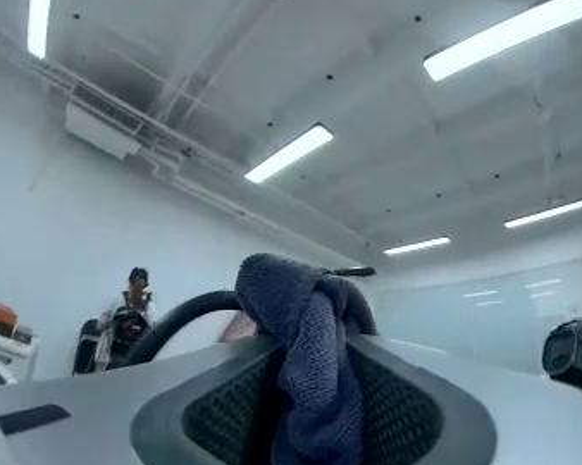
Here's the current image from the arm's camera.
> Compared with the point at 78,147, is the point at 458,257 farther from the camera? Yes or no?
Yes
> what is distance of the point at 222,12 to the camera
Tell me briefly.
6.1 ft from the camera.
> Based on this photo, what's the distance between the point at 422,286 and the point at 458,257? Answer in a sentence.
It's about 3.1 ft.
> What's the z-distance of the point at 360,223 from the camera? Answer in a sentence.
It's roughly 17.0 ft from the lens.
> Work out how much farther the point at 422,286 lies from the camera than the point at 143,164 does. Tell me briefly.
About 4.9 ft further away.
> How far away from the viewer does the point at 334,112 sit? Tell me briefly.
9.7 ft, roughly.
